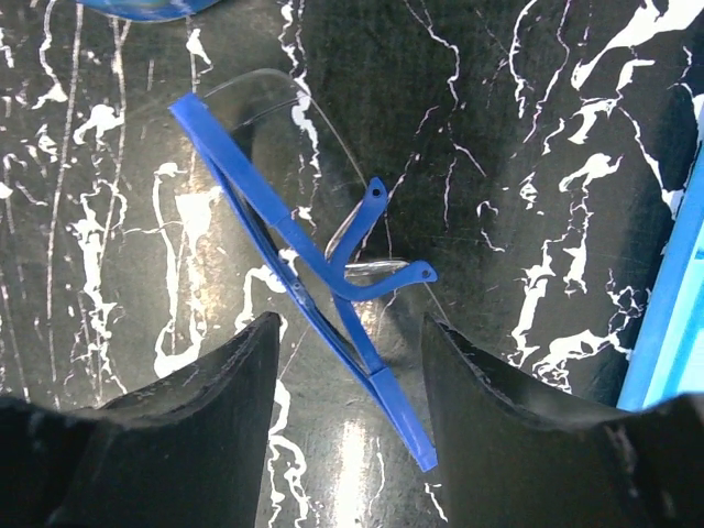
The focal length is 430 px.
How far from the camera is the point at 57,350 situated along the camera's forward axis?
0.663ft

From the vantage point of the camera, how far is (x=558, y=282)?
18.1cm

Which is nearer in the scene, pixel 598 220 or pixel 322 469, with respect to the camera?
pixel 598 220

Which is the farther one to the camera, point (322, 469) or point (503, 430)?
point (322, 469)

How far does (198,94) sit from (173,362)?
120 millimetres

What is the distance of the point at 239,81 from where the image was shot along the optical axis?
0.518 feet

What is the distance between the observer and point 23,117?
165 mm

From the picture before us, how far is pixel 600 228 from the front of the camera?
0.564ft

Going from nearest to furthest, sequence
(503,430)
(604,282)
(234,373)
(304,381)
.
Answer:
(503,430), (234,373), (604,282), (304,381)

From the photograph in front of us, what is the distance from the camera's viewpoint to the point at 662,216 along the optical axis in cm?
16.9

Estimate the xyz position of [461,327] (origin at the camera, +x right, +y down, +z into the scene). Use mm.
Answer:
(46, 26, 190)

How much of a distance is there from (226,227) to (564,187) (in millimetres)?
136

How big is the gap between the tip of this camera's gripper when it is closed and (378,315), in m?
0.041

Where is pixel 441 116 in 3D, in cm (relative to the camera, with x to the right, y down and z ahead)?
(3.2, -5.7, 15.9)

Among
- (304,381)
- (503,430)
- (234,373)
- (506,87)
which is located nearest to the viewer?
(503,430)

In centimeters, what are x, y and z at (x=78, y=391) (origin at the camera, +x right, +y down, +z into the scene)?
(-13.7, 6.0, 21.0)

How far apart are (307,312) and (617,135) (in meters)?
0.139

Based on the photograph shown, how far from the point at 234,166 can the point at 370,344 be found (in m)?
0.075

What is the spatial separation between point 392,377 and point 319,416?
0.235ft

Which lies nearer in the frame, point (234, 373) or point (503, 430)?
point (503, 430)

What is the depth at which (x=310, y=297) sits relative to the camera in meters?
0.186

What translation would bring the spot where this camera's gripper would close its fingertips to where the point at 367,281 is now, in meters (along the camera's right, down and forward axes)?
(0.007, -0.014, 0.034)

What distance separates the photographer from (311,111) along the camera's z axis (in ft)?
0.527

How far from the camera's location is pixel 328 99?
0.159m

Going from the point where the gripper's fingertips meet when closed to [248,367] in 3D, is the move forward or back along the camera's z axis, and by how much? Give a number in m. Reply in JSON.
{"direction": "back", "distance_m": 0.050}

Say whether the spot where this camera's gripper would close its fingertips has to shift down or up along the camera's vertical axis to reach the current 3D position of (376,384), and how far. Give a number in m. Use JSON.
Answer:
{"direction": "down", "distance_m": 0.022}

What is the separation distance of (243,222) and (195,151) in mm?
33
